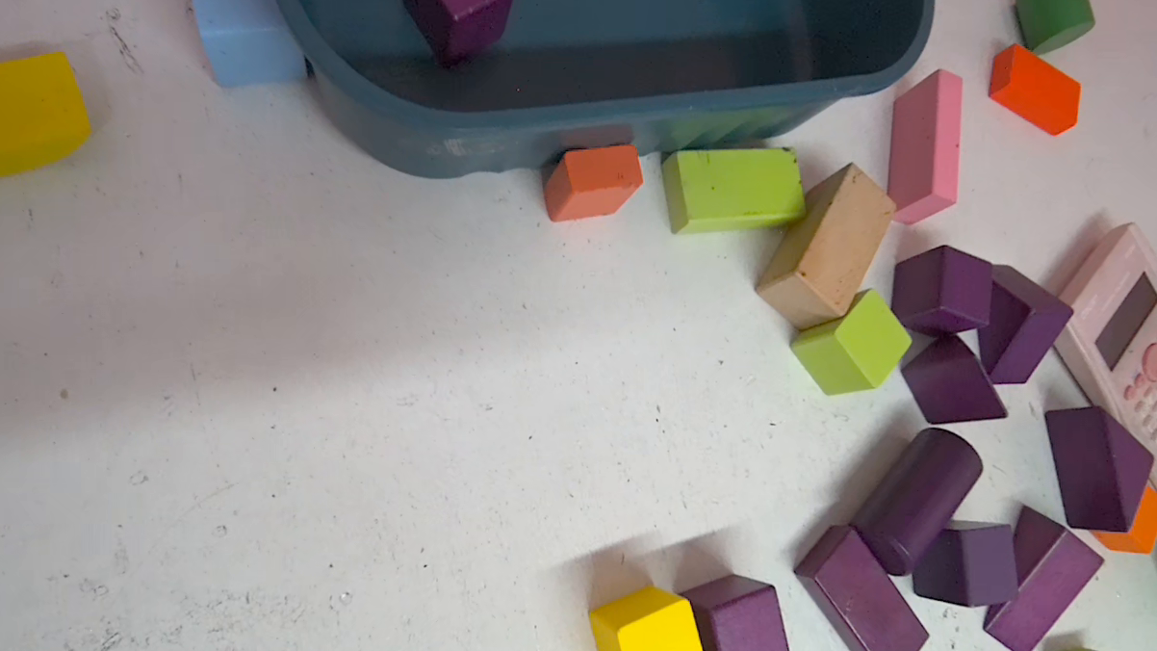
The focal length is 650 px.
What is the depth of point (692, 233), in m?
0.275
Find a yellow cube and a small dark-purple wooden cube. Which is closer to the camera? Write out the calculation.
Yellow cube: pixel (647, 639), depth ≈ 22.1 cm
Small dark-purple wooden cube: pixel (942, 282), depth ≈ 28.5 cm
Compare the depths: 22.1 < 28.5
Answer: yellow cube
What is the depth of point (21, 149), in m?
0.194
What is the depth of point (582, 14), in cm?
27.1
